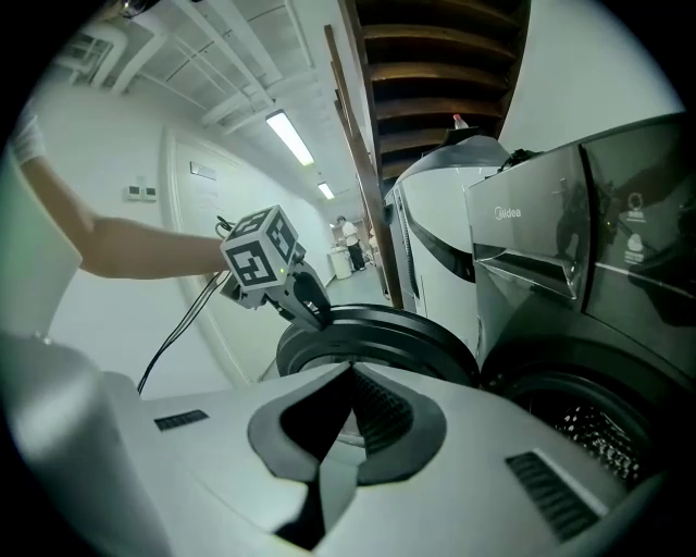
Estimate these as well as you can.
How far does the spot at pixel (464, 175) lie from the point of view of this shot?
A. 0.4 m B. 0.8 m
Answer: A
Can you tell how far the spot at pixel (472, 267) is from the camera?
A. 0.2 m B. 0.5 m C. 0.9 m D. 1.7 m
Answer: B
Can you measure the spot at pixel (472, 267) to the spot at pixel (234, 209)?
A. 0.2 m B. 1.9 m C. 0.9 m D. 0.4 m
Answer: B
